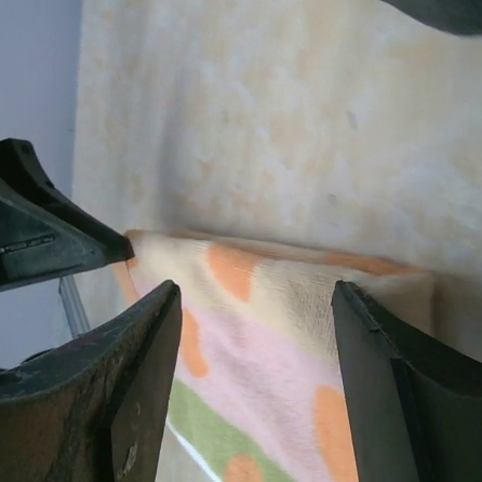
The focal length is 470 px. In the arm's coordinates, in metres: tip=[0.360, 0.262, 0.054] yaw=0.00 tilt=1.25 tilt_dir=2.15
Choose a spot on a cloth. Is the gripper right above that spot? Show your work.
Cloth: pixel (257, 416)
Spot straight below the gripper: (321, 287)
Offset right in the image ≈ -0.053 m
Offset up in the image ≈ -0.062 m
Image right, in the arm's axes = (cos(yaw), sin(yaw)) = (cos(0.00), sin(0.00)) = (1.000, 0.000)
Image up, in the arm's axes = (-sin(yaw), cos(yaw)) = (0.000, 1.000)
Move = offset right × image right + offset up × image up = -0.053 × (1.000, 0.000) + (-0.062) × (0.000, 1.000) = (-0.053, -0.062) m
Goal = tip + move = (0.360, 0.262) + (-0.053, -0.062) = (0.307, 0.200) m
Length of the move = √((-0.053)² + (-0.062)²) = 0.082 m
Lined up (within 0.02 m)? 0.082 ≥ 0.02, so no
